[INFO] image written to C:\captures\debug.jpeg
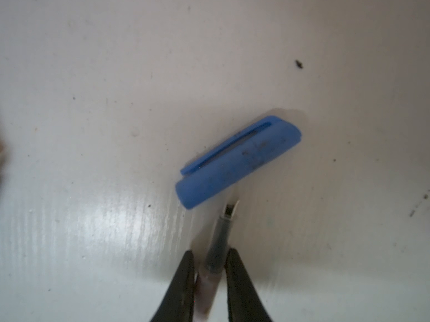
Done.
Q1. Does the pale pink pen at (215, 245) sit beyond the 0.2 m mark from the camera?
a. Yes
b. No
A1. b.

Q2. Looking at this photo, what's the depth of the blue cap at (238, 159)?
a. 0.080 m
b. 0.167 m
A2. a.

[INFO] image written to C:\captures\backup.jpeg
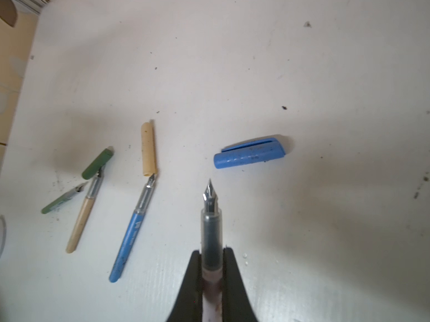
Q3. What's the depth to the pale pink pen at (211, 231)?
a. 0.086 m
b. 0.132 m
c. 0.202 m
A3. a.

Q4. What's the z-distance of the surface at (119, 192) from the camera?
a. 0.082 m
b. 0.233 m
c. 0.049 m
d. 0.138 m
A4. b.

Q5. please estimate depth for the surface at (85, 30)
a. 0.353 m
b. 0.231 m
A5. a.

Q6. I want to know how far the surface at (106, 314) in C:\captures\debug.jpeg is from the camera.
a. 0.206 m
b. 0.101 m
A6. b.

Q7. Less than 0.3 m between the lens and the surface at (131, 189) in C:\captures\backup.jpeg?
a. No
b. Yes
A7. b.

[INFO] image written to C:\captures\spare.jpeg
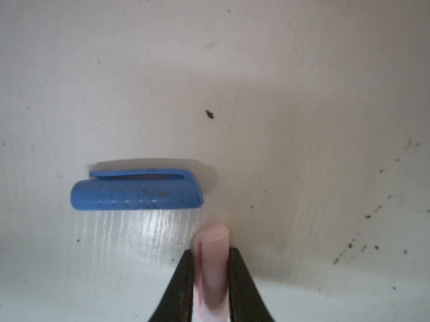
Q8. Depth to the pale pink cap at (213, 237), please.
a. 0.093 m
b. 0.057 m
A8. a.

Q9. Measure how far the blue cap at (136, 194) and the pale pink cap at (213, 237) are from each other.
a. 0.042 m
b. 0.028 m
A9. a.

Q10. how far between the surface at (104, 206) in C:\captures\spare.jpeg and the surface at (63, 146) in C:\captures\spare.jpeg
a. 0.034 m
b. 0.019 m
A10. a.

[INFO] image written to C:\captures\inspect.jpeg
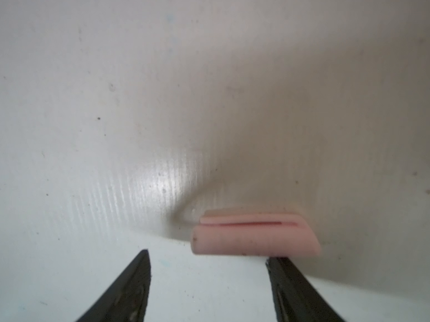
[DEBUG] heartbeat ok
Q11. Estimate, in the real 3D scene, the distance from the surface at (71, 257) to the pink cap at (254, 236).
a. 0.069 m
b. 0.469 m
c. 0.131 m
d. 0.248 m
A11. c.

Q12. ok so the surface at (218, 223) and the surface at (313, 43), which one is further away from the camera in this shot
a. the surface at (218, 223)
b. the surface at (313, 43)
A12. a.

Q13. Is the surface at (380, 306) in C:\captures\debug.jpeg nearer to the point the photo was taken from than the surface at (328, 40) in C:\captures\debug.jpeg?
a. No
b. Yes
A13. a.

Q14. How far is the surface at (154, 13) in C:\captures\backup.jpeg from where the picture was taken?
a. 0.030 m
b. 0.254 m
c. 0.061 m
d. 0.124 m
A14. b.

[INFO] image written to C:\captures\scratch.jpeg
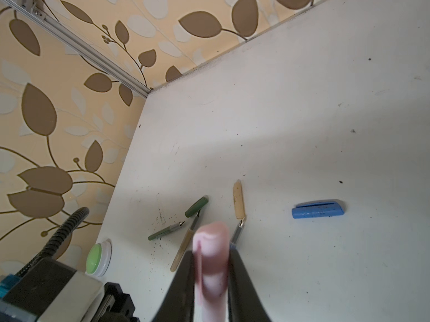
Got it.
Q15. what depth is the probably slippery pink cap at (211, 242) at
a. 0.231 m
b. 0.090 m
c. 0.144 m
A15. b.

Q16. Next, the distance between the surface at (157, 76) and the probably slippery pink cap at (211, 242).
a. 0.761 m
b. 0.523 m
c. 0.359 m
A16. a.

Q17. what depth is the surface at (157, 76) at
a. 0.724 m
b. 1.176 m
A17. a.

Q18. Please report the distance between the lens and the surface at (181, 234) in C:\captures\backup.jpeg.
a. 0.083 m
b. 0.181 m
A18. b.

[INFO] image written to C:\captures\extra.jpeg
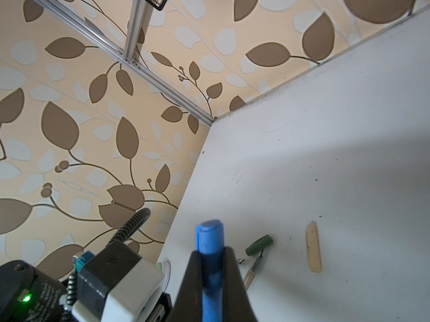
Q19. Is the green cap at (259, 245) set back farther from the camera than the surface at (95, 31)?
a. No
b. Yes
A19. a.

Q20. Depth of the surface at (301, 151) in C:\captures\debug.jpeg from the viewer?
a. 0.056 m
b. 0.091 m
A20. b.

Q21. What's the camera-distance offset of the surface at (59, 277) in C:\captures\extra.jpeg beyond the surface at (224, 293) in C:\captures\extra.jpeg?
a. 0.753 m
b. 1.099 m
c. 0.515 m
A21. c.

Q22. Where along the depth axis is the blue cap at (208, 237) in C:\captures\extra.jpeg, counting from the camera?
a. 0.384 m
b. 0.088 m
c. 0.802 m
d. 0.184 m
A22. b.

